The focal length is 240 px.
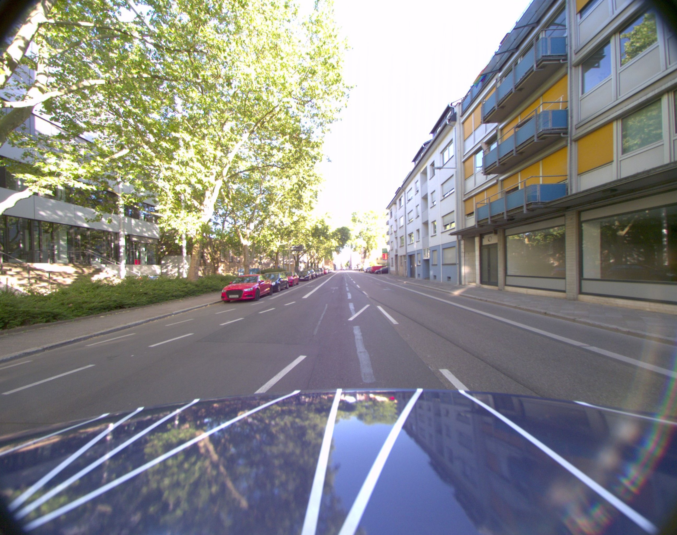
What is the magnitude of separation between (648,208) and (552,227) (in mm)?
3121

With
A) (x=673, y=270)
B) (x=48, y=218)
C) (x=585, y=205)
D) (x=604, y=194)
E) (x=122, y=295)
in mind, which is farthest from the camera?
(x=48, y=218)

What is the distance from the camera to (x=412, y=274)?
3182 cm

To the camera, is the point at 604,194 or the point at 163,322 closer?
the point at 604,194

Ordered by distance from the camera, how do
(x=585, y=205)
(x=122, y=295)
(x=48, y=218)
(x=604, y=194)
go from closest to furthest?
(x=604, y=194) < (x=585, y=205) < (x=122, y=295) < (x=48, y=218)

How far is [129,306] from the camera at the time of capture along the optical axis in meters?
9.64

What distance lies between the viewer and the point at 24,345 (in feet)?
18.9

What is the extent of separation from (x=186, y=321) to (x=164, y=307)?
3721 millimetres

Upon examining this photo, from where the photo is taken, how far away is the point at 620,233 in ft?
41.5

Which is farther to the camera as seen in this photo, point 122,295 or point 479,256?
point 479,256

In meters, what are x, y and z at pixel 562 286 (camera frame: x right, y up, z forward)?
(8.93, -0.67, 9.54)

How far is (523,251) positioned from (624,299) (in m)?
5.75

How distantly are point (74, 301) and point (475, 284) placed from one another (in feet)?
65.6

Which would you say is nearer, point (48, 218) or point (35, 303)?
point (35, 303)

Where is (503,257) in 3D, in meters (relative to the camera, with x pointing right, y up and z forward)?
(8.84, 0.71, 12.87)

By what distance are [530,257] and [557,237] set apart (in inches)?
71.2

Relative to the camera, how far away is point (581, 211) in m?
8.62

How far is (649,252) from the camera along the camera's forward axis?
500 inches

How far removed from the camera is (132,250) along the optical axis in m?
24.7

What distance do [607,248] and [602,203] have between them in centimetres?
757

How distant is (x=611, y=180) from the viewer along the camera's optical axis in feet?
25.5

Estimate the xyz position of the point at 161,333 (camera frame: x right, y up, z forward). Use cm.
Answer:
(-523, -185, 696)

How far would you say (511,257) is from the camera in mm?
12787
